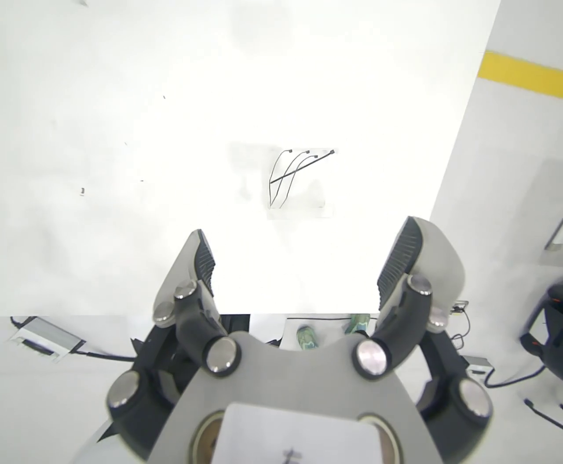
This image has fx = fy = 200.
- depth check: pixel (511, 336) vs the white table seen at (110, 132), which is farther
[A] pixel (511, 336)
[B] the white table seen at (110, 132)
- A
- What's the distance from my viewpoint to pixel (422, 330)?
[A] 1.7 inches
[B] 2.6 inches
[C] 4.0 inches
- B
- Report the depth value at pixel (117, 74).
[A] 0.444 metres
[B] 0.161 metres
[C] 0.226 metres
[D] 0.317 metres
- C
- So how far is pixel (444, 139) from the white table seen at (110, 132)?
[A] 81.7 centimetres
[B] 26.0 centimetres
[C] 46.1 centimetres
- C
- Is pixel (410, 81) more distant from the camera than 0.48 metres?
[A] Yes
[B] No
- B
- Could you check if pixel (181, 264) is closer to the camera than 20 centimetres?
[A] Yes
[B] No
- A
